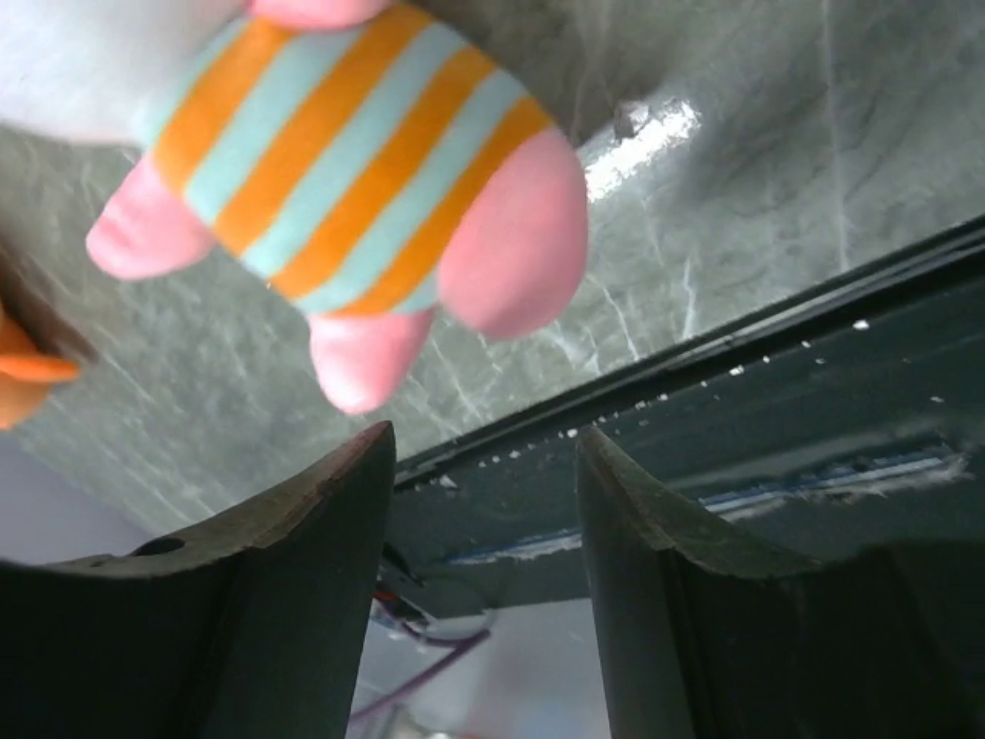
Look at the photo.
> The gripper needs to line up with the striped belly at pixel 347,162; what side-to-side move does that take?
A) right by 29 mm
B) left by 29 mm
B
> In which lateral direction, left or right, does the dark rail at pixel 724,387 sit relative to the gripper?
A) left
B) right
B
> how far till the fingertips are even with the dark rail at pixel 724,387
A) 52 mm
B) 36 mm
A
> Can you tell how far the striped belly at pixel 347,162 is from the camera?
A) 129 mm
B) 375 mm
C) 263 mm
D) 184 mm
A
